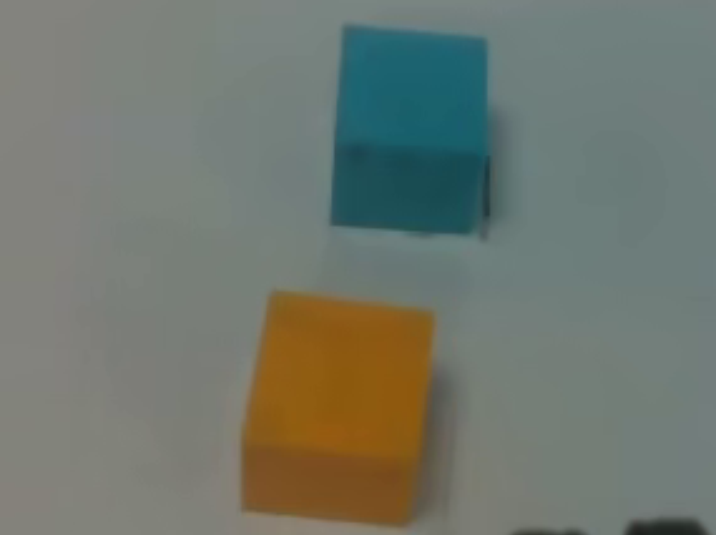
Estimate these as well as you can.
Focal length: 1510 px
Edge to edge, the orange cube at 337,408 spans 4.1 cm.
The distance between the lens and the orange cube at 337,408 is 34.9 cm.
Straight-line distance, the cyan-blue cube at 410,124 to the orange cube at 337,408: 8.4 cm.
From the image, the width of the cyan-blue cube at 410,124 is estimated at 4.1 cm.
